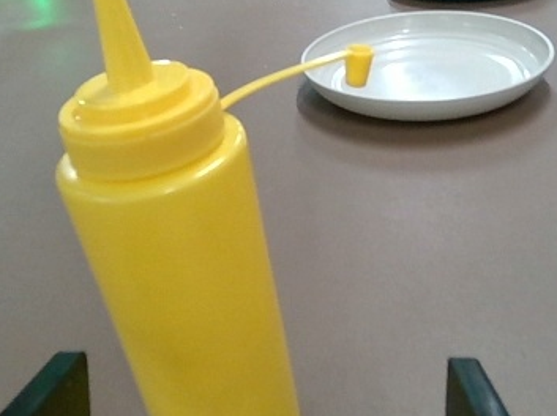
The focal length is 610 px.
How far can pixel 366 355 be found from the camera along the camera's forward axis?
26.6cm

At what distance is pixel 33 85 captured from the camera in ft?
1.934

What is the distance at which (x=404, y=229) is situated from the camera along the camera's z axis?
33.3cm

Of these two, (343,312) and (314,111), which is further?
(314,111)

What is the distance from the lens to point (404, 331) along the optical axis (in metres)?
0.273

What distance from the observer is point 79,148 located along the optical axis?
13.9 cm

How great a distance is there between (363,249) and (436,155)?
10.4cm

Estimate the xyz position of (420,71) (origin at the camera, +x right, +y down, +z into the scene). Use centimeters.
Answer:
(11.7, -11.2, 48.7)

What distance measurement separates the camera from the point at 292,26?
2.131 feet

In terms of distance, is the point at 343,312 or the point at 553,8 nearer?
the point at 343,312

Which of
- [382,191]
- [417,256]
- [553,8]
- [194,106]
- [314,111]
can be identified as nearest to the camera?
[194,106]

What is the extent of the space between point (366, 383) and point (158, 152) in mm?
158

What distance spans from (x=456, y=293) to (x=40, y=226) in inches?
9.84

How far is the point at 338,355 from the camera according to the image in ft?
0.879

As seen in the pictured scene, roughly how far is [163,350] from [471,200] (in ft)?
0.767

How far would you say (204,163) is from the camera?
0.138 m

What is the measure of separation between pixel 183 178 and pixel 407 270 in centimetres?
19.4

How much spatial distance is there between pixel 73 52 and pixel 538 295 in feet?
1.831

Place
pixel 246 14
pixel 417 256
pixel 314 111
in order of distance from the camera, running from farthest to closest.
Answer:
pixel 246 14, pixel 314 111, pixel 417 256

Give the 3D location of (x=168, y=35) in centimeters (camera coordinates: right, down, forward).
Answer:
(-12.3, -19.3, 67.4)

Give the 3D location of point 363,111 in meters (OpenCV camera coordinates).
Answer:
(0.061, -0.069, 0.427)

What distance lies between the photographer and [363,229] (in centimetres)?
33.8

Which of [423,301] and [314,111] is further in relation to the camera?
[314,111]
